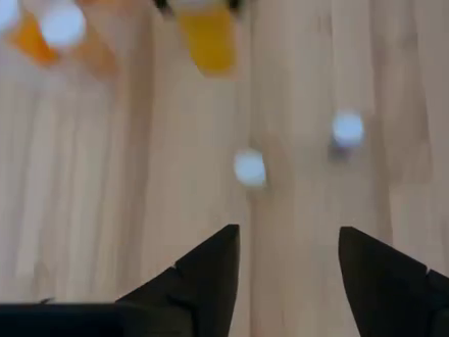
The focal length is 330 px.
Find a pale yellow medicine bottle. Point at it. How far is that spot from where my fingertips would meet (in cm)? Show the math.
Where the fingertips would meet: pixel (295, 244), depth ~ 11.0 cm
Pale yellow medicine bottle: pixel (70, 35), depth ~ 32.2 cm
Forward = object depth - fingertip depth = 32.2 - 11.0 = 21.2 cm
Right of the fingertips ~ -20.1 cm
Down from the fingertips ~ -16.8 cm
Total distance = sqrt(forward**2 + right**2 + down**2) = sqrt(21.2**2 + (-20.1)**2 + (-16.8)**2) = 33.7 cm
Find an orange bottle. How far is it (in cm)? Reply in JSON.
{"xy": [7, 20], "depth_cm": 33.3}
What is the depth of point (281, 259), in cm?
32.6
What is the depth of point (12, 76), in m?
0.397
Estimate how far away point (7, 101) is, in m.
0.390
